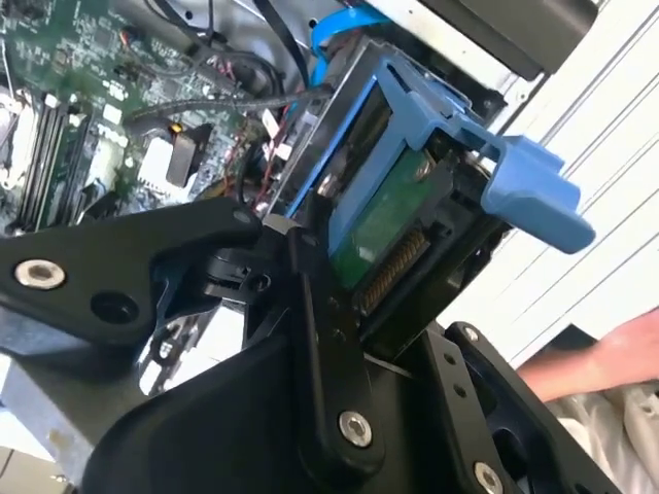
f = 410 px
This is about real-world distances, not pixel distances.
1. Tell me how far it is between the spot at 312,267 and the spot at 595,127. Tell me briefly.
Around 34.4 centimeters.
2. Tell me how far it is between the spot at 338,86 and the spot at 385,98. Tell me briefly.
Around 6.5 centimeters.
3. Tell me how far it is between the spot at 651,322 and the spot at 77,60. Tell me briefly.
Around 71.3 centimeters.
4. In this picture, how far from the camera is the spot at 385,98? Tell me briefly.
Looks like 14.7 centimeters.
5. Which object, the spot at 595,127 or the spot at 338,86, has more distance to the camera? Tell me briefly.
The spot at 595,127, by depth.
